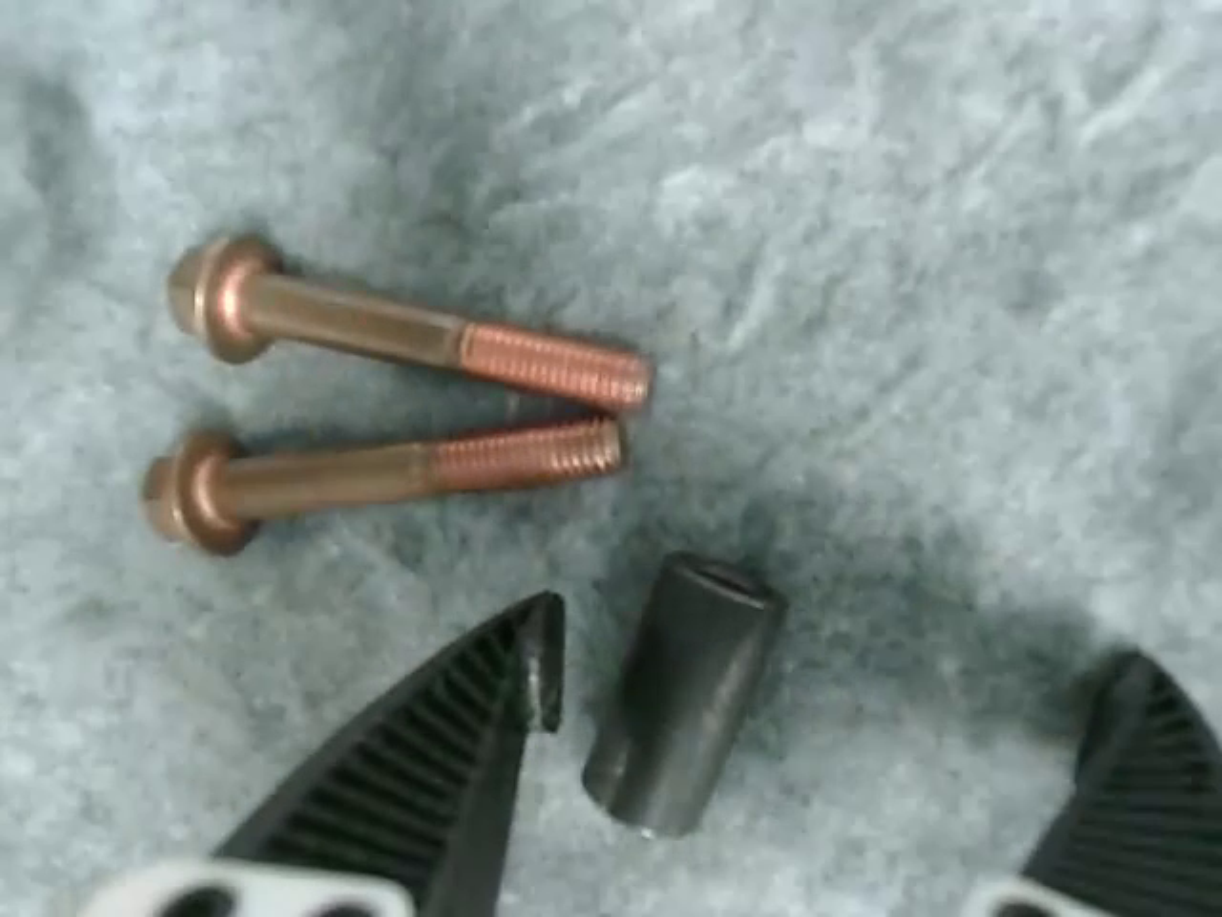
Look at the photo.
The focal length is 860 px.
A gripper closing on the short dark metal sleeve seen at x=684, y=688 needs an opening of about 1.8 cm.
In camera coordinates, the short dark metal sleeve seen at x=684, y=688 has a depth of 11.9 cm.
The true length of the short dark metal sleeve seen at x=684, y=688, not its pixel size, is 3.9 cm.
